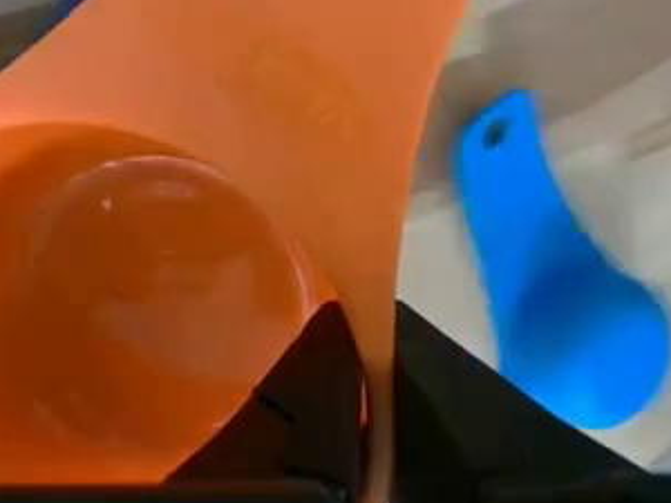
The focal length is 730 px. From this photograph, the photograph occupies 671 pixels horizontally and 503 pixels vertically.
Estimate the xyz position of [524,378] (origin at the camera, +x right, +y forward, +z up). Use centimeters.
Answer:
(6.4, 25.5, -4.3)

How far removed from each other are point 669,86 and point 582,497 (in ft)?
0.839

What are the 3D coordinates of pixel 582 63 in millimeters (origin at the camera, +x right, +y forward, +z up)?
(82, 244, 63)

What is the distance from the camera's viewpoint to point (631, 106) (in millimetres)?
259

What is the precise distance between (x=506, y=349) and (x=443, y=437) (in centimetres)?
19.7

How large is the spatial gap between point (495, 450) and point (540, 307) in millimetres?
195

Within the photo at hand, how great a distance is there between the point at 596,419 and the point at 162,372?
172 mm

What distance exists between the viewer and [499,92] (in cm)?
23.2

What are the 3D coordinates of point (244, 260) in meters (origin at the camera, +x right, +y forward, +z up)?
(-0.017, 0.137, -0.002)

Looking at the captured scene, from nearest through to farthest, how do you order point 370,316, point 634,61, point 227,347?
point 370,316 → point 227,347 → point 634,61

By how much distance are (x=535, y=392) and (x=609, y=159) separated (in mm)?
86

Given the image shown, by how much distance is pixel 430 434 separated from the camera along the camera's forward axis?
0.235 feet

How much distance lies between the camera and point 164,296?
137 mm

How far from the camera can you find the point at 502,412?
0.072 meters

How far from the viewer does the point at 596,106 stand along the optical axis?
25.1cm

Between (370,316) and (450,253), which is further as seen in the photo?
(450,253)

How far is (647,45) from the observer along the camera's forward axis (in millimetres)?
254

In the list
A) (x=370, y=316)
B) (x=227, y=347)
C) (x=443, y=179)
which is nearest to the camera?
(x=370, y=316)

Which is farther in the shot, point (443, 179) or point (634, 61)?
point (634, 61)

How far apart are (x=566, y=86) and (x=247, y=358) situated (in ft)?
0.524

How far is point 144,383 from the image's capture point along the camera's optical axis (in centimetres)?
13.7

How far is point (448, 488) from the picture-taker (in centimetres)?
6.7
